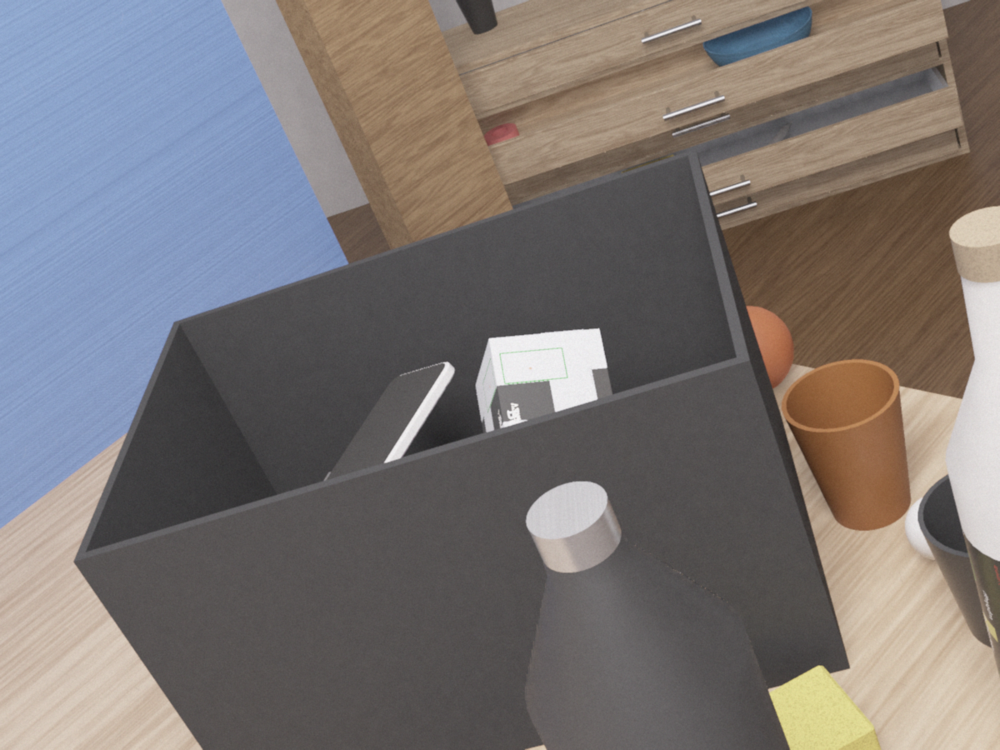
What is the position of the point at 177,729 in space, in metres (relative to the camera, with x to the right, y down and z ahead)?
(-0.223, 0.246, 0.973)

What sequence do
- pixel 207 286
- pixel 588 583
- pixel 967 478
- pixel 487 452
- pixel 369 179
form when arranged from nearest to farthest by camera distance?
pixel 588 583
pixel 967 478
pixel 487 452
pixel 207 286
pixel 369 179

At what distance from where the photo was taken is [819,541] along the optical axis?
0.896 metres

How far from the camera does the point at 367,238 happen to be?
10.631 feet

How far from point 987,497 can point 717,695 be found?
178mm

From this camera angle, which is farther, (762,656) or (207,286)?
(207,286)

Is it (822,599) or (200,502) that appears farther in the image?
(200,502)

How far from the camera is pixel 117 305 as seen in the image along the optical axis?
134.5 centimetres

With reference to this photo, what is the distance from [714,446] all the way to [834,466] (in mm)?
167

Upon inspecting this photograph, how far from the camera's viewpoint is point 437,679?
0.811 metres

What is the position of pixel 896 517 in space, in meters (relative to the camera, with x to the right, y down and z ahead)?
(0.249, 0.089, 0.884)

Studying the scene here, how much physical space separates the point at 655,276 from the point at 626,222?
0.046 metres

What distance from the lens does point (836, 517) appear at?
35.39 inches

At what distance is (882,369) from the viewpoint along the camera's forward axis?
868 millimetres

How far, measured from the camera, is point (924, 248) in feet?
7.745

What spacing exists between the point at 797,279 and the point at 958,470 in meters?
1.848

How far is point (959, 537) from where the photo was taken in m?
0.790

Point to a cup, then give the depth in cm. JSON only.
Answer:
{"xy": [856, 452], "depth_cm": 84.4}
